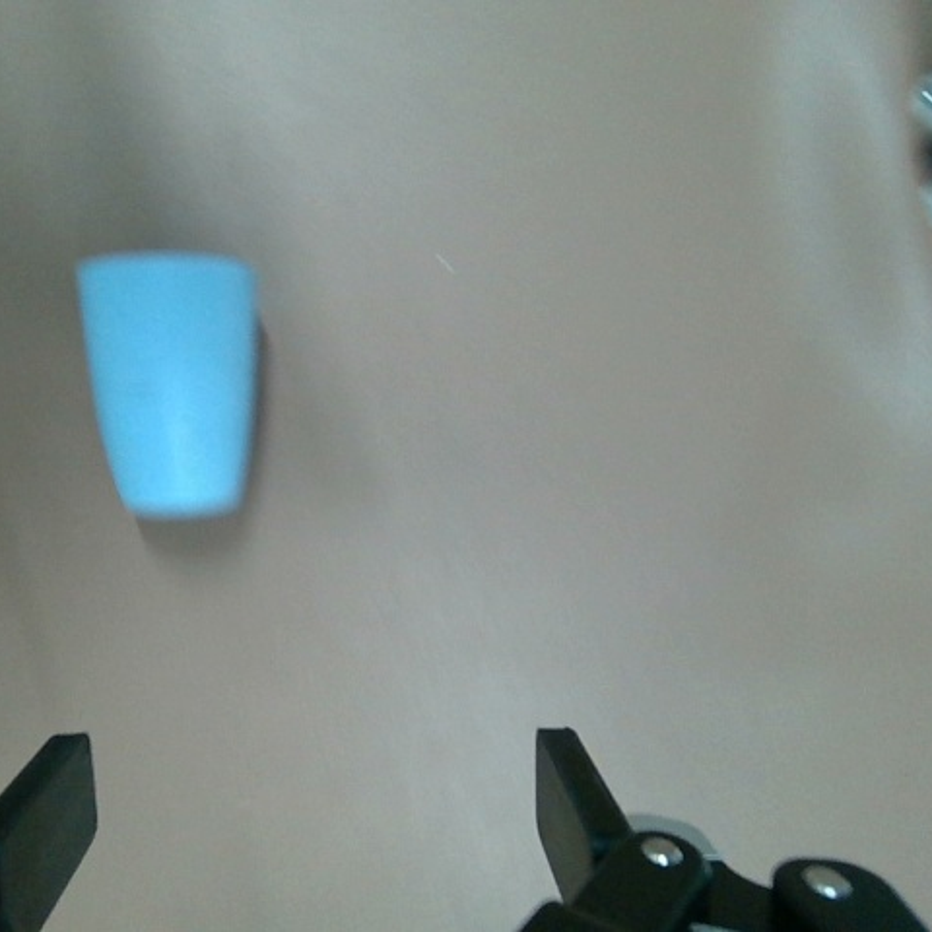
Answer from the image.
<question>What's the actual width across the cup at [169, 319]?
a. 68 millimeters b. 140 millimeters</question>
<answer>a</answer>
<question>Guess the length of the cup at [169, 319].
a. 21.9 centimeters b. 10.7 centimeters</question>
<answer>b</answer>
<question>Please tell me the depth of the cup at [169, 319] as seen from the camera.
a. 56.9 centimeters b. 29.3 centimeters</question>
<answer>b</answer>
